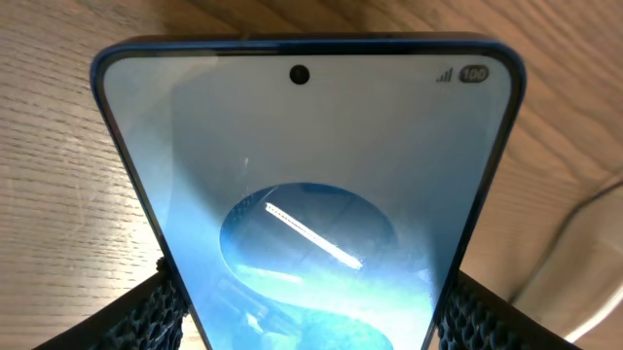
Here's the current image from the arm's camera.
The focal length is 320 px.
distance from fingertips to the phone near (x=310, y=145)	2 in
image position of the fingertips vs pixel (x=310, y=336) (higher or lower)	higher
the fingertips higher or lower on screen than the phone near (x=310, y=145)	lower
